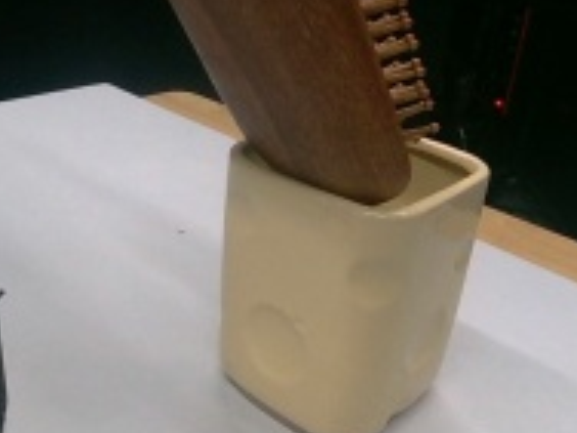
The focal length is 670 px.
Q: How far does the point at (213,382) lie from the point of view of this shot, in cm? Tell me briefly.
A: From where the picture was taken, the point at (213,382) is about 29.8 centimeters away.
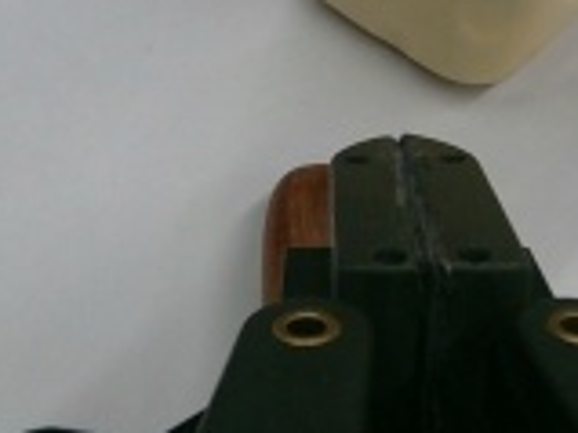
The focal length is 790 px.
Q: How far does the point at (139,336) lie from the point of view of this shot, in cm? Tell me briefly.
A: From where the picture was taken, the point at (139,336) is about 19.4 centimeters away.
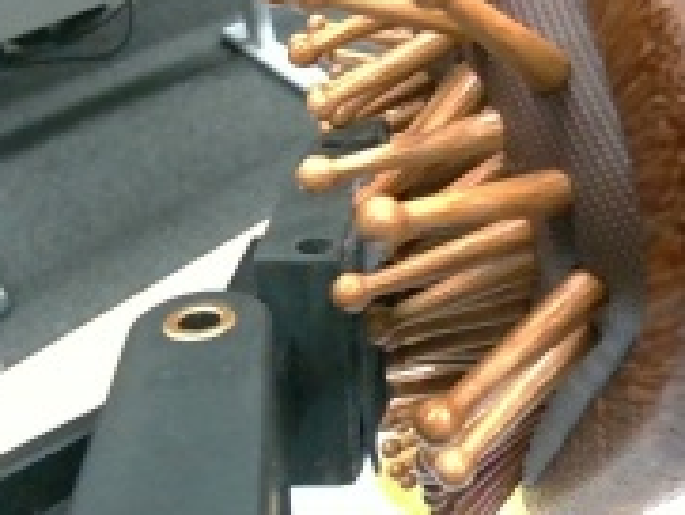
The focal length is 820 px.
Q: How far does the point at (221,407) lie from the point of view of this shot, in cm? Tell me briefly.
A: From where the picture was taken, the point at (221,407) is about 6.8 centimeters away.
